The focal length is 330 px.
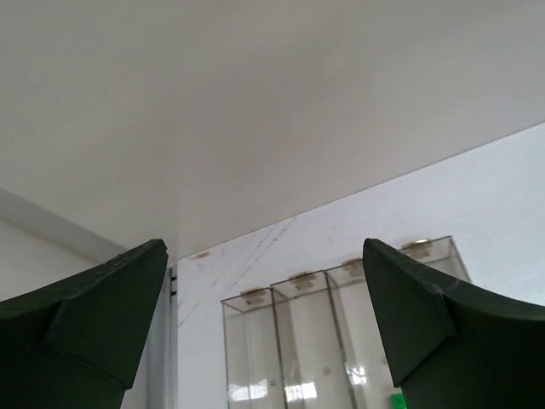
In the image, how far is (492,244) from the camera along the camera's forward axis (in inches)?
16.88

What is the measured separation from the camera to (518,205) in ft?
1.44

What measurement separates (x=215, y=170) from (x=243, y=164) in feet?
0.12

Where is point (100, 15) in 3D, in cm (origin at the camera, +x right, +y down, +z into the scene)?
(-14.0, -15.5, 26.4)

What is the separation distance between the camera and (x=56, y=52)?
282 millimetres

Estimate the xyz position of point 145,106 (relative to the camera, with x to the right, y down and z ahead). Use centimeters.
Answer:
(-13.4, -10.5, 34.2)

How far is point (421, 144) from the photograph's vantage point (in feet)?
1.53

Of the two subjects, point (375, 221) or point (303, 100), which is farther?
point (375, 221)

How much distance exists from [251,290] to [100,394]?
0.40m

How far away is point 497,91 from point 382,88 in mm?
157

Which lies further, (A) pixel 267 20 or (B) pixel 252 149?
(B) pixel 252 149

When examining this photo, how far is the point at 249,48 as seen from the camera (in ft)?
1.01

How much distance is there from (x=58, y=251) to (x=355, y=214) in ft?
1.57

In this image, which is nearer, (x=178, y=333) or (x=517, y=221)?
(x=517, y=221)

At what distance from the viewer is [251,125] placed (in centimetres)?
38.8

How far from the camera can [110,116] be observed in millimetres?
344

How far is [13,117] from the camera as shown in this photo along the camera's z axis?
32.6cm

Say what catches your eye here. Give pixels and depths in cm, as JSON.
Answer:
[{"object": "bins", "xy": [255, 342], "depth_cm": 49.6}]
